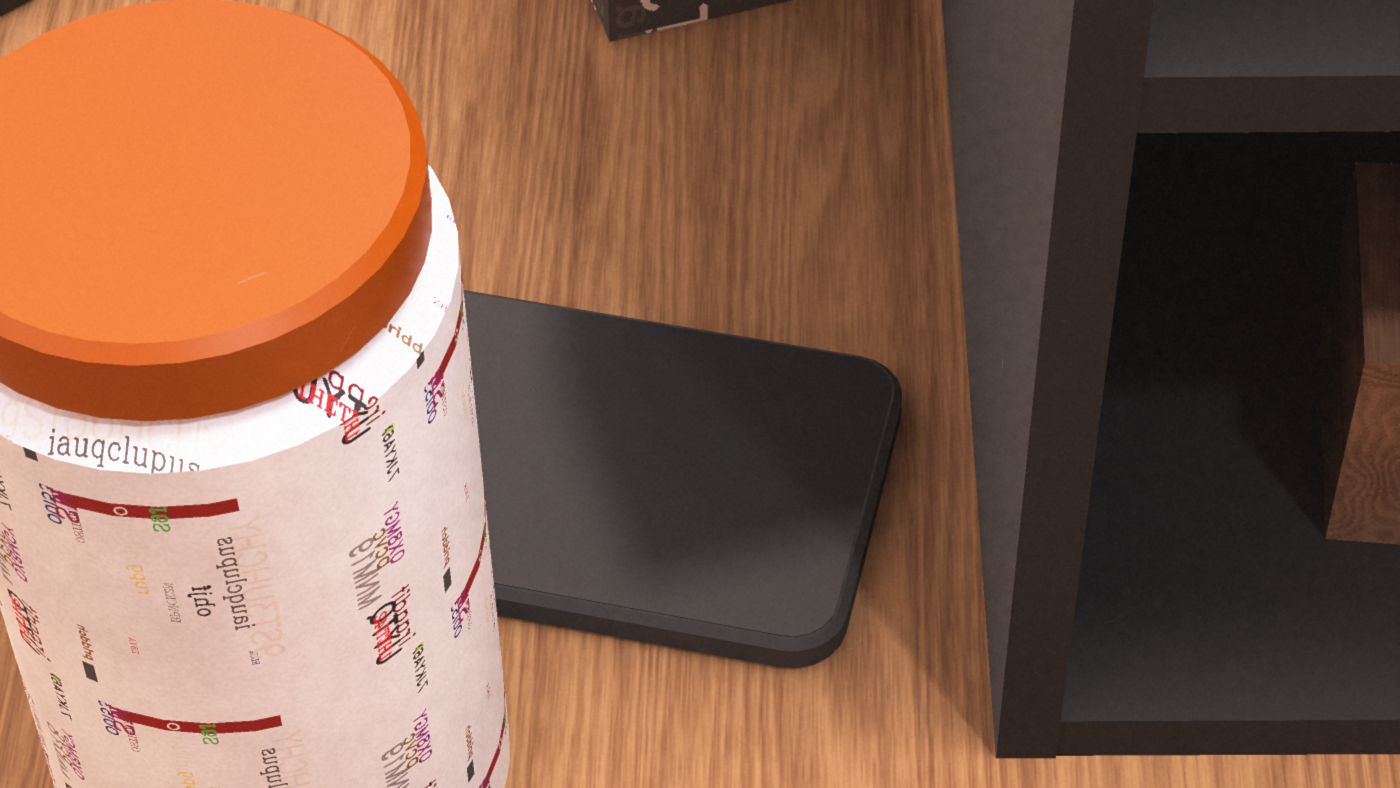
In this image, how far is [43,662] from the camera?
0.46 meters

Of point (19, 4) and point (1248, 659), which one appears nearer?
point (1248, 659)

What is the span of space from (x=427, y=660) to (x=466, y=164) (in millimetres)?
184

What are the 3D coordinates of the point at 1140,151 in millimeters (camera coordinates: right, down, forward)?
(87, -48, 614)

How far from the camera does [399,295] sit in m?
0.42

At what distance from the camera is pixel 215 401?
15.96 inches

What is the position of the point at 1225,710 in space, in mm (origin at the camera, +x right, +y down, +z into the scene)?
(89, 54, 526)

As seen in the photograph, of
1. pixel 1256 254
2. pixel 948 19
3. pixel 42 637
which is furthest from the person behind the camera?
pixel 948 19

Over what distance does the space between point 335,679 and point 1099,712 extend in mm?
142

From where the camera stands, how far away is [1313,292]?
1.932ft

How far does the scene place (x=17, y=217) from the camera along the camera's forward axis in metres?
0.41

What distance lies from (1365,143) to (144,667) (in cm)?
28.6

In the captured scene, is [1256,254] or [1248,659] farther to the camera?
[1256,254]

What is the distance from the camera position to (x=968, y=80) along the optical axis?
585 millimetres

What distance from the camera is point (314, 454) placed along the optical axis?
416 mm

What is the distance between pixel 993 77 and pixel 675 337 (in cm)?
9.0

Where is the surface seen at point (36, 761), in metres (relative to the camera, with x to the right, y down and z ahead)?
(-0.114, 0.063, 0.534)

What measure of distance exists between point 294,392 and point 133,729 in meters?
0.07

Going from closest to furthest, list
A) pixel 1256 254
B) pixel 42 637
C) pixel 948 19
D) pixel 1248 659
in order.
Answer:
pixel 42 637 < pixel 1248 659 < pixel 1256 254 < pixel 948 19

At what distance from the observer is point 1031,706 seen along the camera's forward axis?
521mm

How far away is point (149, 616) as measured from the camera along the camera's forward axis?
0.43 meters

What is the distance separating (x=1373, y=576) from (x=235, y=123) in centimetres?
22.8
